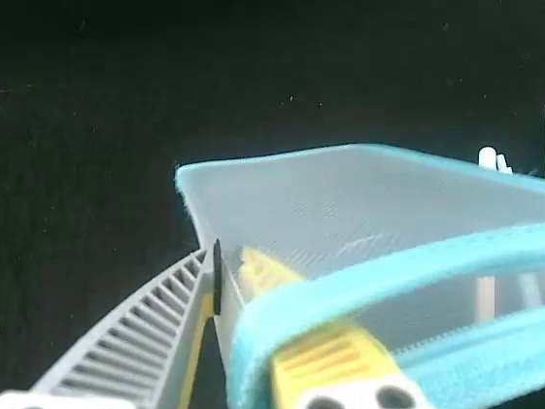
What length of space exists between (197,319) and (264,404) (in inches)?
1.11

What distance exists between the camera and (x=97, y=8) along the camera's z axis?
357 millimetres

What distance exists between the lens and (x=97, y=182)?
31.2 cm

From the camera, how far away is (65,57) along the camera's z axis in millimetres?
341

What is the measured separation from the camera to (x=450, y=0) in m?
0.38

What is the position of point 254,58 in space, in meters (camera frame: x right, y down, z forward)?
(-0.015, -0.117, 0.352)

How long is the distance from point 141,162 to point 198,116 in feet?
0.18

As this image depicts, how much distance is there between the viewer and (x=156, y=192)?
31.2cm

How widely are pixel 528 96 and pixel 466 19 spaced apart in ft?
0.27

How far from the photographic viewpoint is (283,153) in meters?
0.33

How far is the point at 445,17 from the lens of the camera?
1.231 ft

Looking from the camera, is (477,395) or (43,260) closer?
(477,395)

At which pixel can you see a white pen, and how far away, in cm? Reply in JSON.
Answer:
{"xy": [490, 158], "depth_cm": 33.5}

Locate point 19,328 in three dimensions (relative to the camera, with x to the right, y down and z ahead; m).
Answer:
(-0.157, 0.077, 0.275)

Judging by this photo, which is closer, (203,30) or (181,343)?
(181,343)

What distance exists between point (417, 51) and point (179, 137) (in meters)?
0.21

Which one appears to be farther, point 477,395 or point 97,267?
point 97,267

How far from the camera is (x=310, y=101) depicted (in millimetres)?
343
